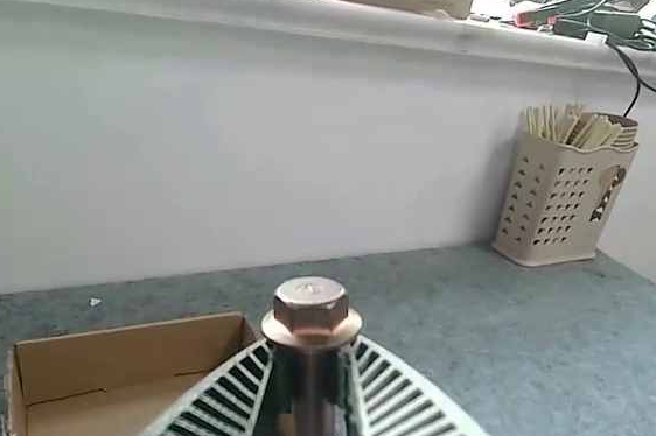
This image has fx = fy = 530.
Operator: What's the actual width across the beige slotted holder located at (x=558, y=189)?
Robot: 13.8 centimeters.
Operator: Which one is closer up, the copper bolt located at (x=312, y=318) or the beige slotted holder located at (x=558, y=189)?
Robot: The copper bolt.
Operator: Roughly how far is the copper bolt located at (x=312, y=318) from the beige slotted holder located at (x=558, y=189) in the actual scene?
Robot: 57.1 centimeters.
